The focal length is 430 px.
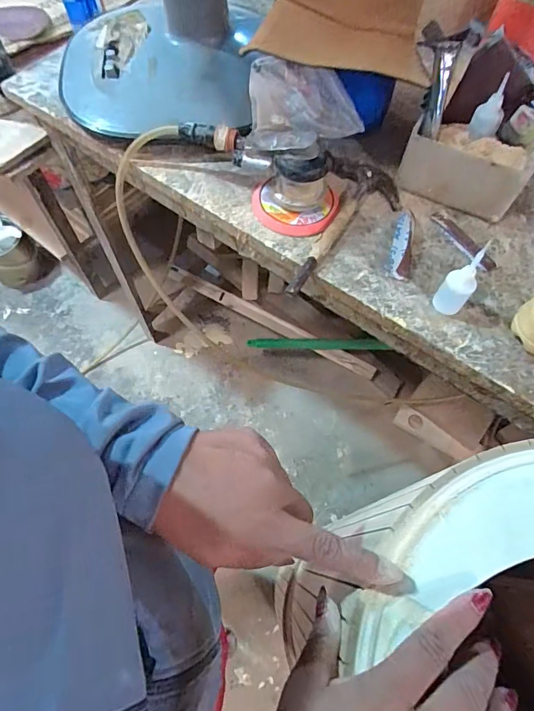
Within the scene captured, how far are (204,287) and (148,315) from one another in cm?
20.1

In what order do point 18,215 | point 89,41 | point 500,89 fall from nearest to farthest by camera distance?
1. point 500,89
2. point 89,41
3. point 18,215

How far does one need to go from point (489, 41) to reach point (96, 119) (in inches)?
20.06

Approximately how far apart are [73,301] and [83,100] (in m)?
1.027

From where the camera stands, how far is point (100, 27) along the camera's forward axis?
68.2cm

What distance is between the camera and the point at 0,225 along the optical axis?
1431 millimetres

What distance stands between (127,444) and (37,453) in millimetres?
92

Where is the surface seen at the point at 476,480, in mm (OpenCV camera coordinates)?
(140, 84, 287)

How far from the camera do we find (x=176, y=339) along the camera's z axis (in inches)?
56.37

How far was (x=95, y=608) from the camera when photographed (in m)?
0.160

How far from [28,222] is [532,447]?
5.298 feet

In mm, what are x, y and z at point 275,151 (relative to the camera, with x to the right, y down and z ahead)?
(10, -241, 507)

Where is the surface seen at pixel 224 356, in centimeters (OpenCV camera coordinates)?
(-14.0, 0.3, 142.4)

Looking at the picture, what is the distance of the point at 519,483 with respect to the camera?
0.285m

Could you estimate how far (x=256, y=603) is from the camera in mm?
1088

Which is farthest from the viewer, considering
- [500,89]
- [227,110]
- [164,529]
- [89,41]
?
[89,41]

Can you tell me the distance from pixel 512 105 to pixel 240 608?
45.57 inches

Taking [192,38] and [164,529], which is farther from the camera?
[192,38]

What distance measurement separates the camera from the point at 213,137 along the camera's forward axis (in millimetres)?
542

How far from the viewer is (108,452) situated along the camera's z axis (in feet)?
0.838

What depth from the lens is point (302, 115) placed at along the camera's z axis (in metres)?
0.505

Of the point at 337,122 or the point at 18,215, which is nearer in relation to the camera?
the point at 337,122

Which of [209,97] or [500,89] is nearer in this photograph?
[500,89]
